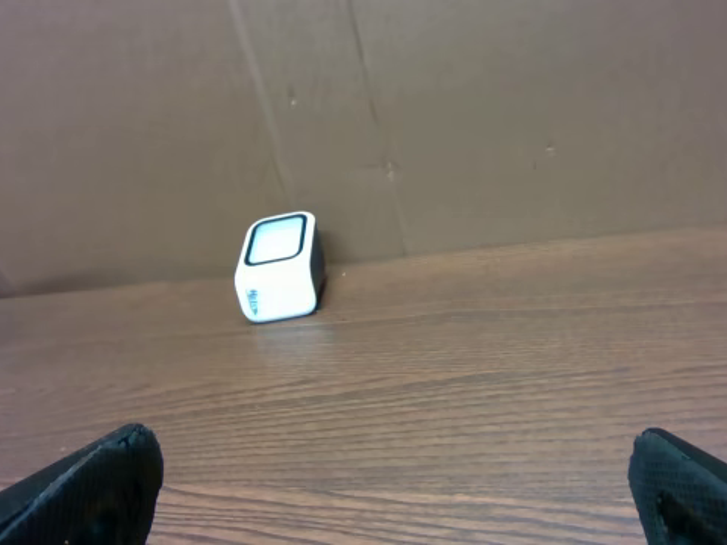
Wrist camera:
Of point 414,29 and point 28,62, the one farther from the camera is point 28,62.
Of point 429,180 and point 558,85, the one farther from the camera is point 429,180.
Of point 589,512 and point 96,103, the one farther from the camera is point 96,103.
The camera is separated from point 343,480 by 13.2 inches.
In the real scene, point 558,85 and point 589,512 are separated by 16.9 inches, point to point.
